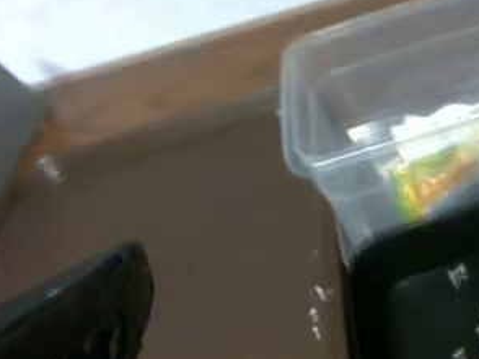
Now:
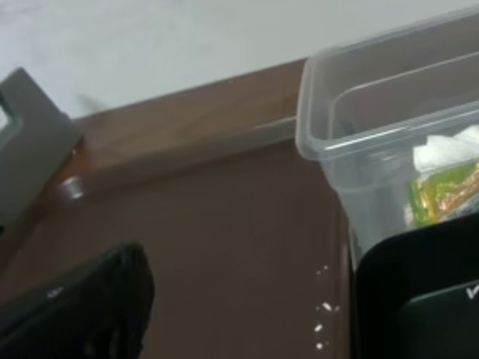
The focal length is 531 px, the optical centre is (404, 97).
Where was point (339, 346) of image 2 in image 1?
[335, 329]
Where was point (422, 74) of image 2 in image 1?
[398, 56]
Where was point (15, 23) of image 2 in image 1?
out of view
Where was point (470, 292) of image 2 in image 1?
[450, 274]
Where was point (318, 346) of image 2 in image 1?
[314, 330]
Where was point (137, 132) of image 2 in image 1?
[107, 102]
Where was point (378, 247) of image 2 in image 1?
[367, 242]
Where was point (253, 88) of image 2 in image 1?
[222, 51]
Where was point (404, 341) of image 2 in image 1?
[394, 323]
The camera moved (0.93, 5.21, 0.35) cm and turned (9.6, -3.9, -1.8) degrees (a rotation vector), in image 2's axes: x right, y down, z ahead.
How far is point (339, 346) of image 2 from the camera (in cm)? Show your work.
Same point in image 1: (335, 329)
Lens distortion: small
Without the rotation = (335, 329) rotated by (-9.6, 3.9, 1.8) degrees = (357, 440)
Parallax in y = 440 - 346 = 94 px
Pixels from centre = 440 - 97 = 343 px
Depth = (focal length · move down - pixels from centre · move ahead) / parallax = (531 · 5.21 - 343 · 0.35) / 94 = (2766.51 - 120.05) / 94 = 2646.46 / 94 = 28.2 cm
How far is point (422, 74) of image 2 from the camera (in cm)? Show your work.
Same point in image 1: (398, 56)
Lens distortion: small
Without the rotation = (398, 56) rotated by (-9.6, 3.9, 1.8) degrees = (434, 146)
Parallax in y = 146 - 74 = 72 px
Pixels from centre = 146 - 97 = 49 px
Depth = (focal length · move down - pixels from centre · move ahead) / parallax = (531 · 5.21 - 49 · 0.35) / 72 = (2766.51 - 17.15) / 72 = 2749.36 / 72 = 38.2 cm
